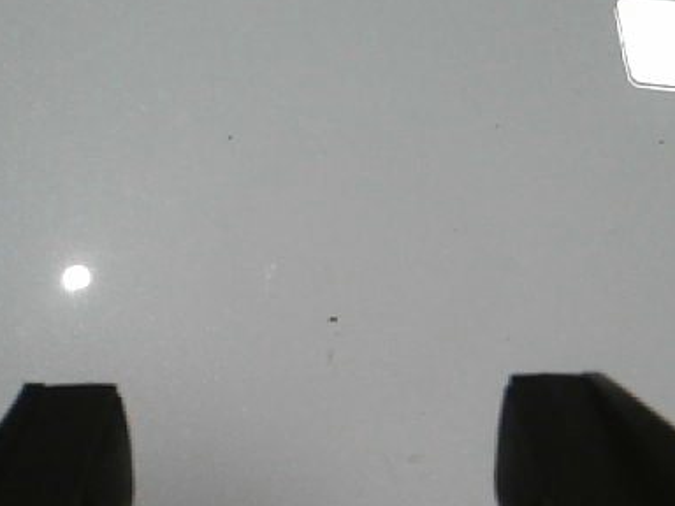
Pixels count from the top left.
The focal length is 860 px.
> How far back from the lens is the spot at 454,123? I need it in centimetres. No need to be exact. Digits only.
53
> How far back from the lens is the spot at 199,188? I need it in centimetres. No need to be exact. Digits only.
48
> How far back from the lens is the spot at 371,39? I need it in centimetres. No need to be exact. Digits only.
56
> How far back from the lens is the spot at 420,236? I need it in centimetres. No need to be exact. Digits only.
48
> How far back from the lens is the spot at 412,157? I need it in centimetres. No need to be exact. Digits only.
51
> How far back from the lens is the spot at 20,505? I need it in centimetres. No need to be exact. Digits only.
9
